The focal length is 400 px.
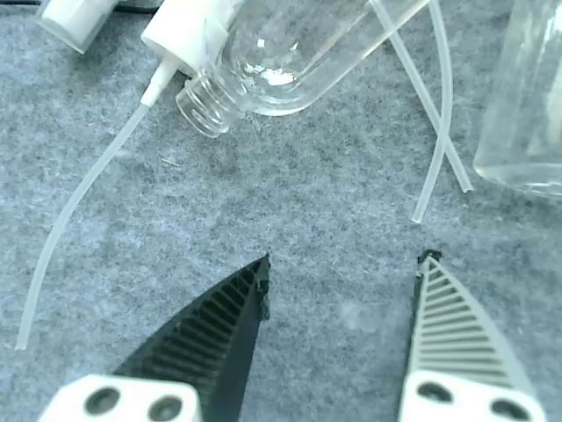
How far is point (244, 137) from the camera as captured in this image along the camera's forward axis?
13.8 cm

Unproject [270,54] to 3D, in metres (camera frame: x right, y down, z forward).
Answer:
(-0.003, -0.054, 0.138)

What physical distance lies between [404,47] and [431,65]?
0.035 ft

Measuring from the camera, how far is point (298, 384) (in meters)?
0.134

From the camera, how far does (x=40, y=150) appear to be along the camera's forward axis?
0.151m

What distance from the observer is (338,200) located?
13.3cm

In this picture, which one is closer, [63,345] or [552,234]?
[552,234]

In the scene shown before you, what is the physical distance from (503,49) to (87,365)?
179 millimetres

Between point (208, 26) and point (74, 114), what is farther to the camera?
point (74, 114)

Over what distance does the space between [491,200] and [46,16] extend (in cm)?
15.6

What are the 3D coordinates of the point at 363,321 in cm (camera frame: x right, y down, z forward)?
(2.7, 3.6, 13.1)

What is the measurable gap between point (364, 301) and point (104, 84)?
0.122 meters

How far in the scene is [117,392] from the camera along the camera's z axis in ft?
0.249

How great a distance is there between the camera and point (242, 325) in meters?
0.105

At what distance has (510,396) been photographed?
0.071 meters

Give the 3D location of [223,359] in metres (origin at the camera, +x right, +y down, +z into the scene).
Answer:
(-0.013, 0.034, 0.090)

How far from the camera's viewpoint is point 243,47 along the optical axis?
0.458 ft

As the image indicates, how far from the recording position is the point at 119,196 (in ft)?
0.475

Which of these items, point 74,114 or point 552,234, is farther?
point 74,114

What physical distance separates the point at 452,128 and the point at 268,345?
94 mm

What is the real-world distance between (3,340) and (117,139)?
0.289ft
